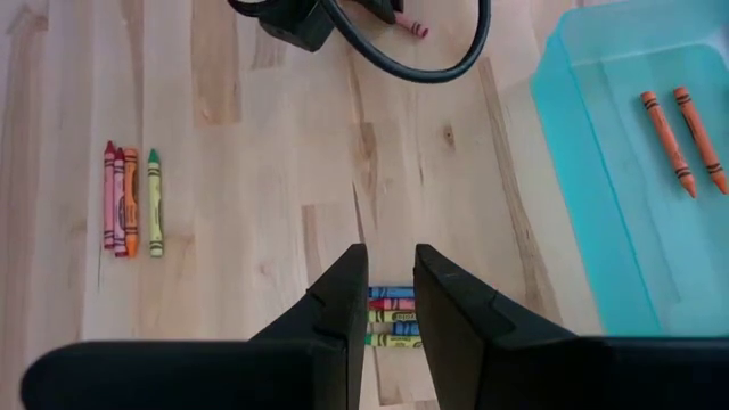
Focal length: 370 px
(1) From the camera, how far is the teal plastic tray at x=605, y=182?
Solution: The teal plastic tray at x=605, y=182 sits about 23.0 cm away.
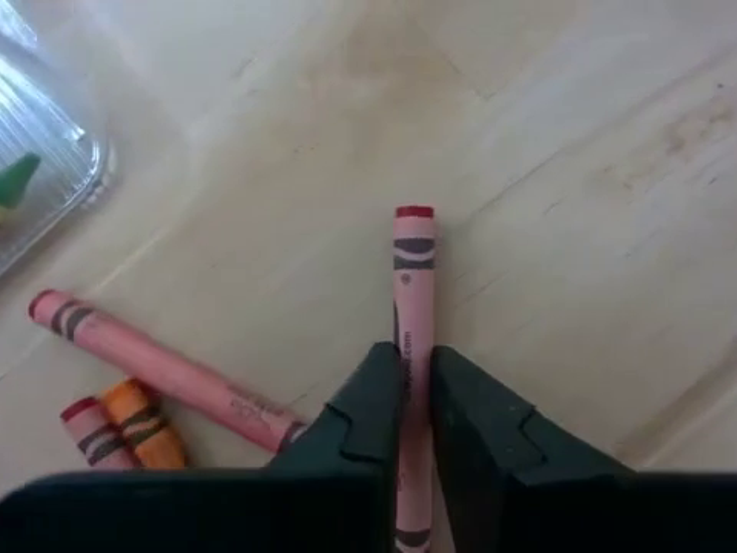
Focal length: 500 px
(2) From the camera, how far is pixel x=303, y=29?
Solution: Pixel x=303, y=29 sits about 11.3 cm away.
